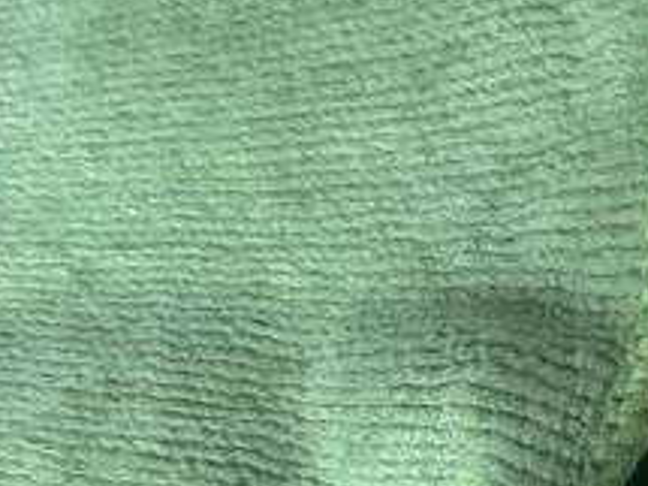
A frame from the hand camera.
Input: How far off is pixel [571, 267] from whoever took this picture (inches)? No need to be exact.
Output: 4 in
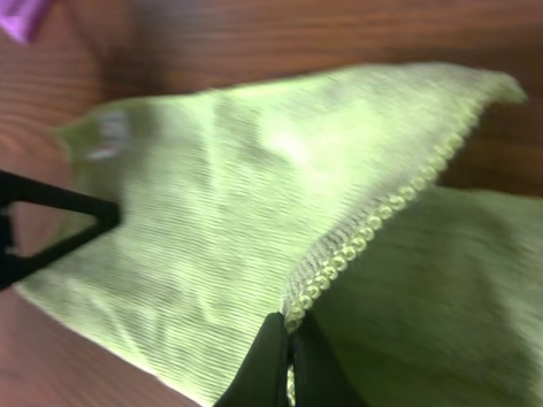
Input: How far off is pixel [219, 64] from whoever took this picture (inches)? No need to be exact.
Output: 9 in
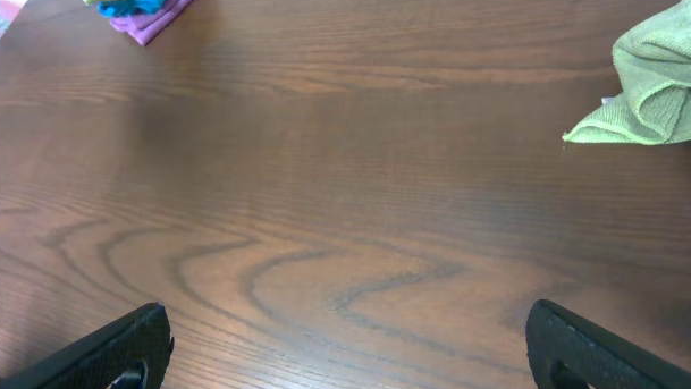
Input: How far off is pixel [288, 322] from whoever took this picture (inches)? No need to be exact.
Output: 13 in
